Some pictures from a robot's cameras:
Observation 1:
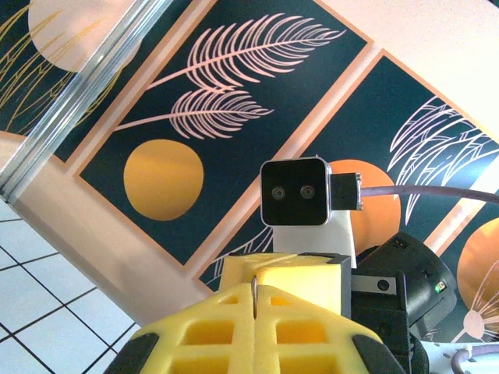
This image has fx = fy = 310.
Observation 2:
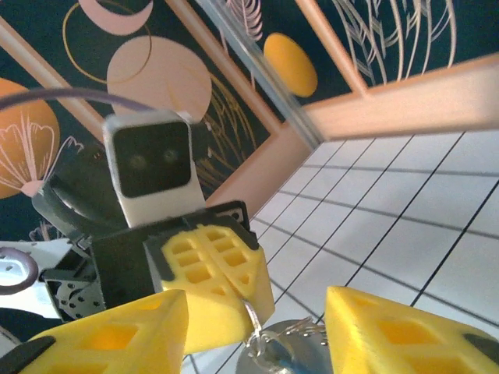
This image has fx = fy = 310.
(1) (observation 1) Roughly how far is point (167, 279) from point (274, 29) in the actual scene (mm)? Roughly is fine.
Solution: 580
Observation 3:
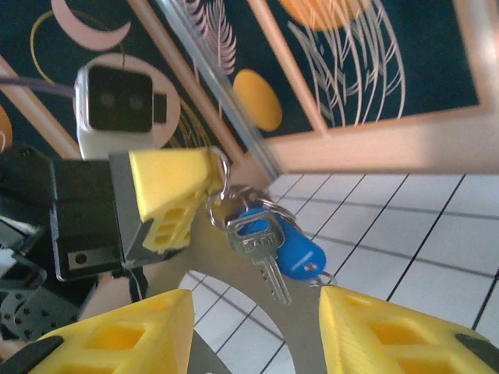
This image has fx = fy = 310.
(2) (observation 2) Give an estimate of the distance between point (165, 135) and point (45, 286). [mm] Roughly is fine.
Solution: 210
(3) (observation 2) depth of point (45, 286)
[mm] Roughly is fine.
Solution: 273
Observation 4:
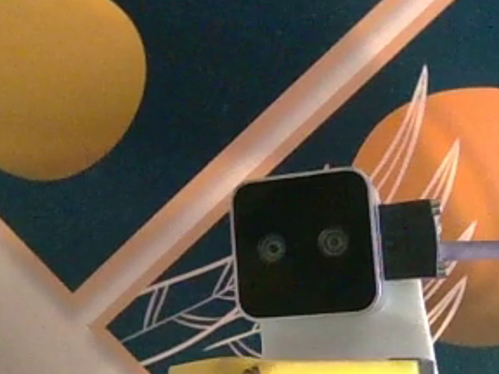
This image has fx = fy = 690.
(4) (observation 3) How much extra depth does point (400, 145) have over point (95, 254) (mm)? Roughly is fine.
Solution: 433
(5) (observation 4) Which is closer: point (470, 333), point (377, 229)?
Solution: point (377, 229)
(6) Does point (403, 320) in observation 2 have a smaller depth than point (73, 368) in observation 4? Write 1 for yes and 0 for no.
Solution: 1
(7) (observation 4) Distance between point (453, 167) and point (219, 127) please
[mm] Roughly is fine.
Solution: 208
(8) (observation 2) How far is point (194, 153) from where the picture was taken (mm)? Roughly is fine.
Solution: 184
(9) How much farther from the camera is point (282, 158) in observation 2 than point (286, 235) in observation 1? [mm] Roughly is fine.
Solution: 706
